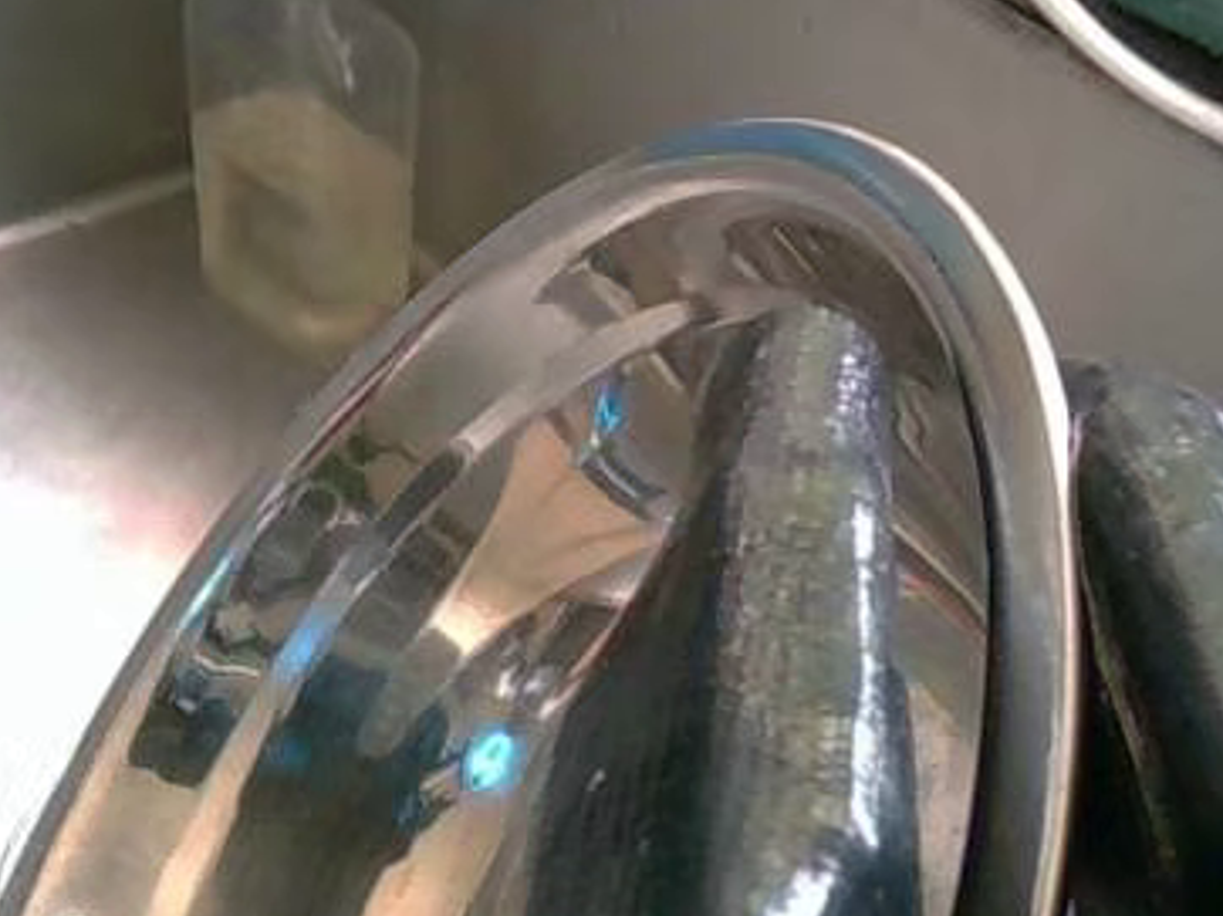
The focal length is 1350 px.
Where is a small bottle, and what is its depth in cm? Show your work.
Position in the image: (305, 79)
Edges: (194, 118), (413, 118)
Span in the image = 413 − 194 = 219 px
Actual span ≈ 7.8 cm
Depth = focal length × actual span ÷ span in the image = 1350 × 7.8 ÷ 219 = 48.1 cm
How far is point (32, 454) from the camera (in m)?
0.45
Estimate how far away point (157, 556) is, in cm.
43.6
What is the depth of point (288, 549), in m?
0.18
